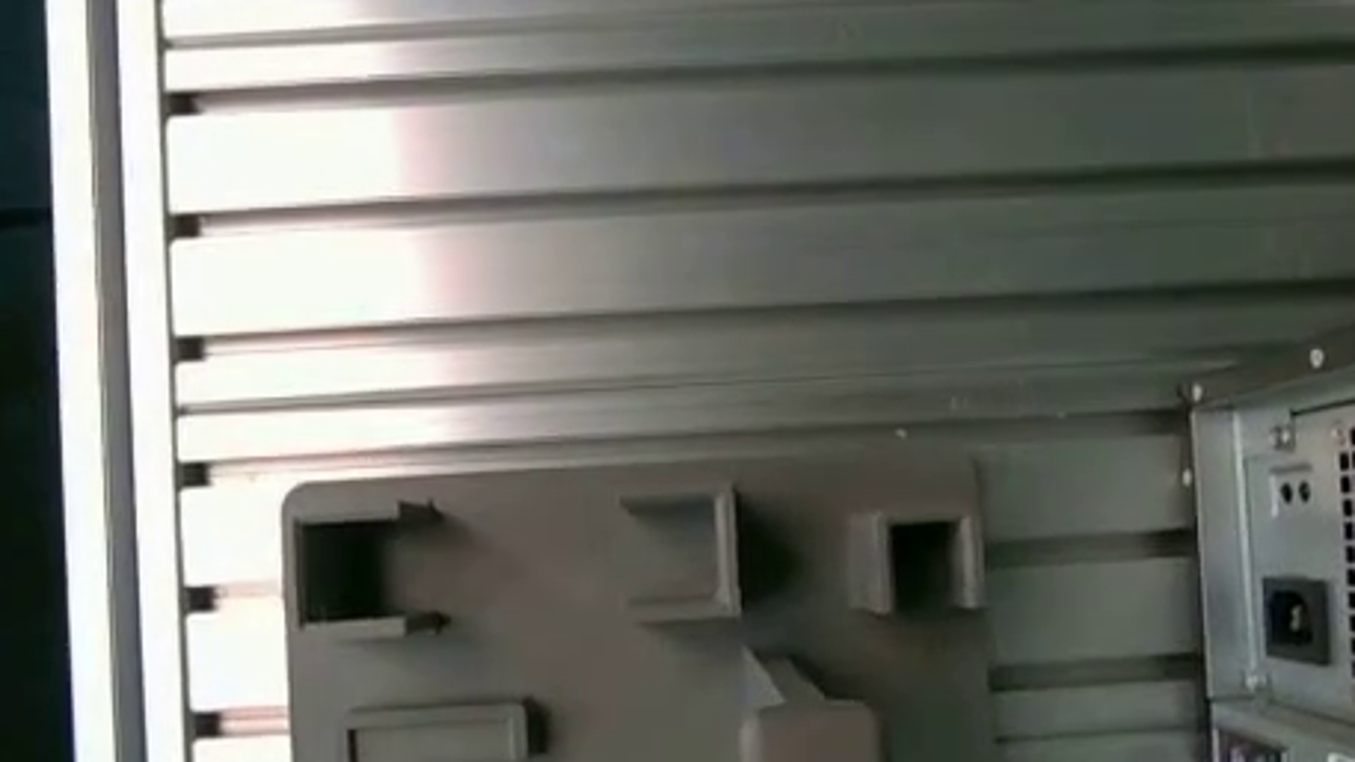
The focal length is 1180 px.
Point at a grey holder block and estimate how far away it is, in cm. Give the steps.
Position in the image: (917, 564)
Opposite edges: (849, 563), (982, 563)
Apparent size = 982 - 849 = 133 px
Real size ≈ 4.0 cm
Depth = focal length * real size / apparent size = 1180 * 4.0 / 133 = 35.5 cm
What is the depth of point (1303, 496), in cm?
33.4
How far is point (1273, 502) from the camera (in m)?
0.349
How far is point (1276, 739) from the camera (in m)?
0.325
